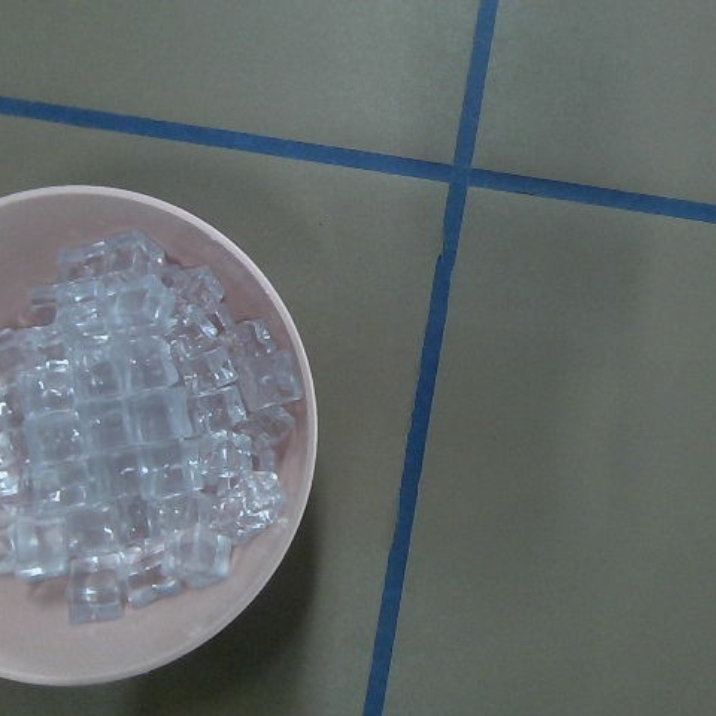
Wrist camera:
Horizontal centring requires the bowl @ (2, 625) to move toward the right.
To be horizontally centred in the photo, the ice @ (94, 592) would need to move right.
